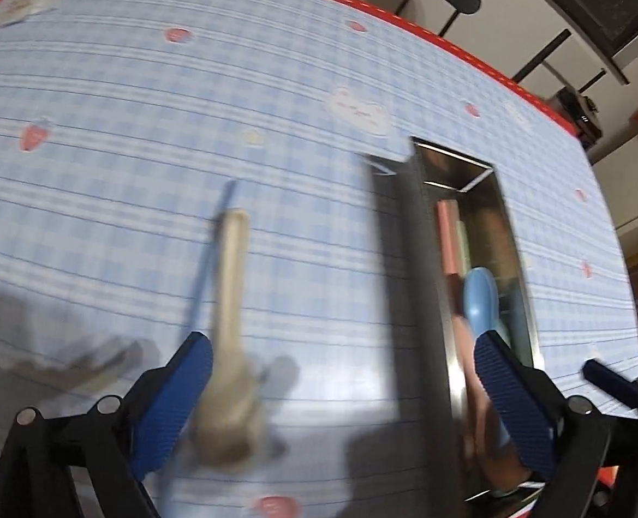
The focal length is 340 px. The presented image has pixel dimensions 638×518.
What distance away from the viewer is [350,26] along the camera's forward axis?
0.343 metres

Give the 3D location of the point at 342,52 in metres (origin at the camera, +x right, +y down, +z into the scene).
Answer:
(0.022, -0.222, 0.313)

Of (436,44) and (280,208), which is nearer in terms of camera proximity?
(280,208)

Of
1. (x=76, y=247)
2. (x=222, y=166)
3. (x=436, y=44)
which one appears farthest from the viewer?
(x=436, y=44)

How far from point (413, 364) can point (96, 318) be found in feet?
0.653

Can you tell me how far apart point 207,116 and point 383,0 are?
44.48 inches

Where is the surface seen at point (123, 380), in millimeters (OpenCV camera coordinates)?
(-105, 65, 148)

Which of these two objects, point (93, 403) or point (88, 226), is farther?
point (88, 226)

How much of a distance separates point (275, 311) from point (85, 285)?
0.375ft

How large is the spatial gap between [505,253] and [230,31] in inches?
12.84

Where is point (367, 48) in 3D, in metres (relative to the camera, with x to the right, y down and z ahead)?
(0.053, -0.246, 0.334)

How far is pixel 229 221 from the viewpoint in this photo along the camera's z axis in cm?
18.8

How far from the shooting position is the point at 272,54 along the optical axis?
0.272 meters

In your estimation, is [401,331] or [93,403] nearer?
[93,403]

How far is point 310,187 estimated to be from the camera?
0.769 feet

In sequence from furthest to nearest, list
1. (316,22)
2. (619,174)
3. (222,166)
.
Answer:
(619,174) → (316,22) → (222,166)

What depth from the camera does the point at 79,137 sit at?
0.180 meters

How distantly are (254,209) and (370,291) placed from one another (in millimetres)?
94

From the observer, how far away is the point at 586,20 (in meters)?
0.850

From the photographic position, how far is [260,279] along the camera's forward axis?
19.8cm

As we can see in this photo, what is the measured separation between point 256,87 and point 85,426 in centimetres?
26.4

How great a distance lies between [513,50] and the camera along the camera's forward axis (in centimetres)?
104.0

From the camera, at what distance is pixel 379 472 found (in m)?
0.177
